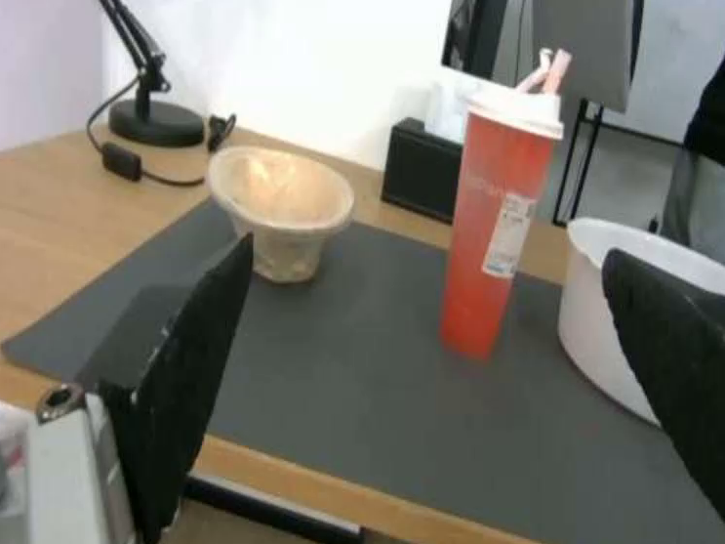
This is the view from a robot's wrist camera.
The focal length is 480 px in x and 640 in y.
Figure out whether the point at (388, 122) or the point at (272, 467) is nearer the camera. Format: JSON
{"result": "point at (272, 467)"}
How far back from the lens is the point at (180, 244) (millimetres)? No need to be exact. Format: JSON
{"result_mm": 510}
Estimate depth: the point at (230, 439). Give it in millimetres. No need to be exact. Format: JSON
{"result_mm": 318}
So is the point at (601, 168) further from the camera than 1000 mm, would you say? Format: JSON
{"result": true}
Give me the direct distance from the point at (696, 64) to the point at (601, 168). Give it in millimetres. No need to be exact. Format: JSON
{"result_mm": 666}
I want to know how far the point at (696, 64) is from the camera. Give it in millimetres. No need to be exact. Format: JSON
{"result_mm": 2648}
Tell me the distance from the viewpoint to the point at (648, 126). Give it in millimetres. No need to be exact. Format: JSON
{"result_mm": 2786}
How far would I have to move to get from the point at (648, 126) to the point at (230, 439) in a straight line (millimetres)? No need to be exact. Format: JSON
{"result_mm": 3167}
